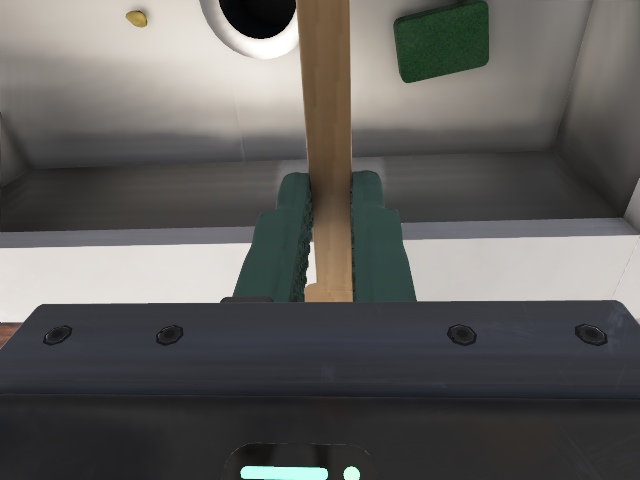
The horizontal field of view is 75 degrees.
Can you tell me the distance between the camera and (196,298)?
0.445m

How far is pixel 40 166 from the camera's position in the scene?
0.593 m

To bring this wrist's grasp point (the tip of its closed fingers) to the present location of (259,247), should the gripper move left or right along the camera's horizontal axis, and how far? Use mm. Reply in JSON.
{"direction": "left", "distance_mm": 22}

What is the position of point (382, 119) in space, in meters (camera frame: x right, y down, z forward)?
(0.079, -0.153, 0.530)

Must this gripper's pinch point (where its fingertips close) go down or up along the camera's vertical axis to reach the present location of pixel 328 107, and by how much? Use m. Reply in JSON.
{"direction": "up", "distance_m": 0.026}

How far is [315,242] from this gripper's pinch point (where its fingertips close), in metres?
0.020

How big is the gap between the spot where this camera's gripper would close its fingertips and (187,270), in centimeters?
29.9

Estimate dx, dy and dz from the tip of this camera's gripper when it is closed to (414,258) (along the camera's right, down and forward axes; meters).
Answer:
(0.086, 0.035, 0.237)

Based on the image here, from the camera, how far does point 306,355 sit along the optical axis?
0.068 metres

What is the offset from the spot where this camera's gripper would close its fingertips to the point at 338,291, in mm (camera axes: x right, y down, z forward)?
(3, 40, 18)

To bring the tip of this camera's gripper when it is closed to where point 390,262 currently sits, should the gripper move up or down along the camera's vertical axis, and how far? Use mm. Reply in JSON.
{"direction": "down", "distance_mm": 23}

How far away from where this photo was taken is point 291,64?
19.61 inches

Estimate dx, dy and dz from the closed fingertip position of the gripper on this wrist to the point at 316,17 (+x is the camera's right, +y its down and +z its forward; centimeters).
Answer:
(-0.6, -4.7, -4.1)

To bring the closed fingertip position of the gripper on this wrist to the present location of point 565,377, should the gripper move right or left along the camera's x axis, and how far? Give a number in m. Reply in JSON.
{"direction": "right", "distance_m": 0.032}

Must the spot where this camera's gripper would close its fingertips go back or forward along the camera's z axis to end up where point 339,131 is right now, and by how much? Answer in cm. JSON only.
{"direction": "back", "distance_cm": 2.2}

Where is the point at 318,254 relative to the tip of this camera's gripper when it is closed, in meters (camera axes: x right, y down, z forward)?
(-0.005, 0.024, 0.007)

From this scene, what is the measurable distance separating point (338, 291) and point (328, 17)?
0.105 meters

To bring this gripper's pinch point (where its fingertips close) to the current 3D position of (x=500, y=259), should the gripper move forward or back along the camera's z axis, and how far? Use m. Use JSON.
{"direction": "forward", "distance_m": 0.233}
